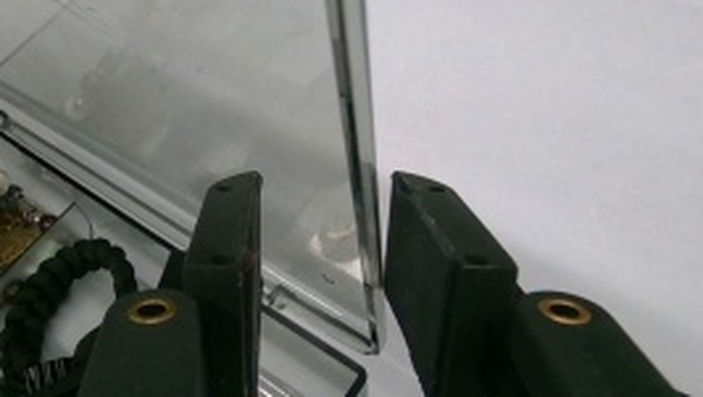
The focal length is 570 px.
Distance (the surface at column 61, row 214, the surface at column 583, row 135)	0.191 m
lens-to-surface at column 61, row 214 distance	0.187 m
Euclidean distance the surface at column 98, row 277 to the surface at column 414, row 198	0.150 m
